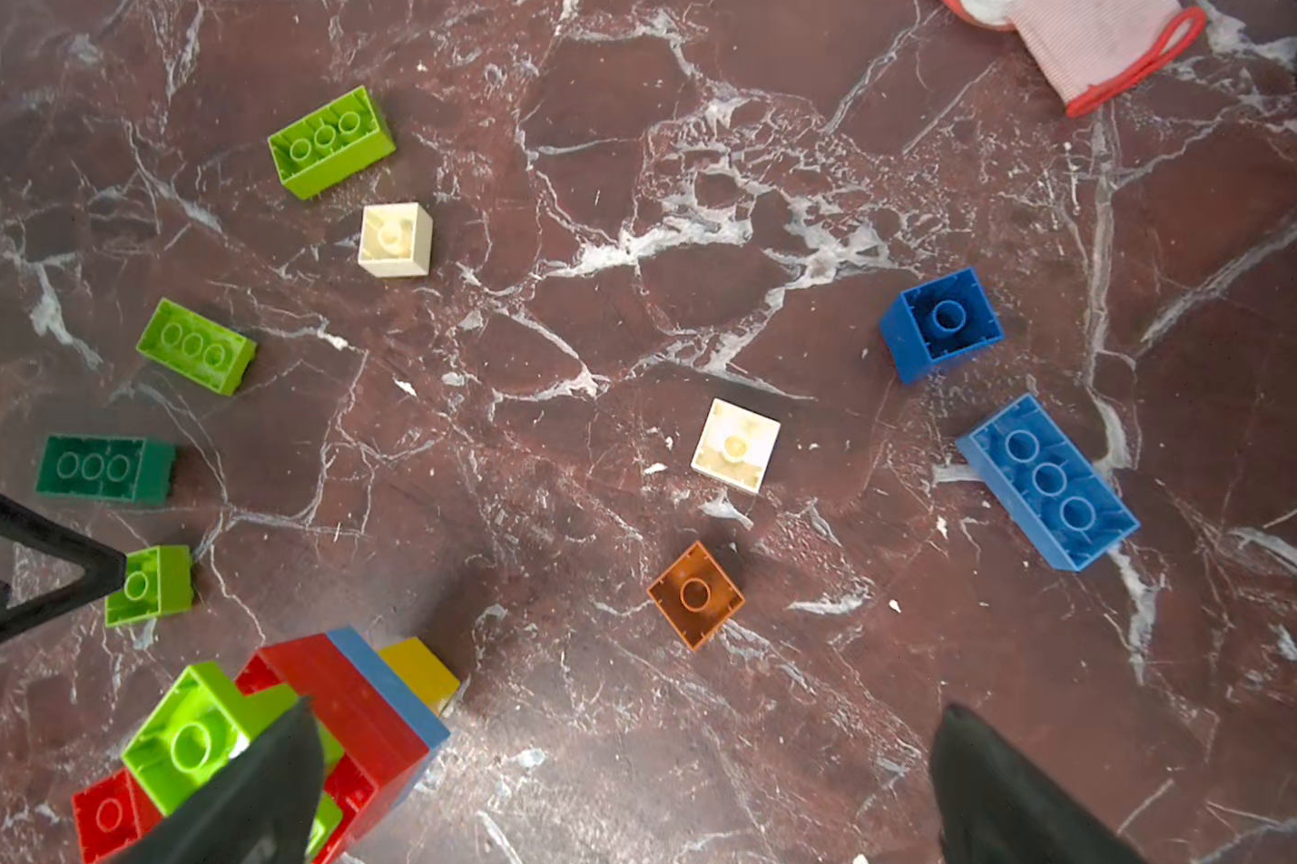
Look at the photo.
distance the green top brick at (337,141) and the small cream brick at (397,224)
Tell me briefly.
Looks like 0.067 m.
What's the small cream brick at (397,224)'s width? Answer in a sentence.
That'd be about 0.039 m.
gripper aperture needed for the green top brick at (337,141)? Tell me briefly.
Maybe 0.042 m.
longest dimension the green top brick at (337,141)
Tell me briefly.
About 0.071 m, I think.
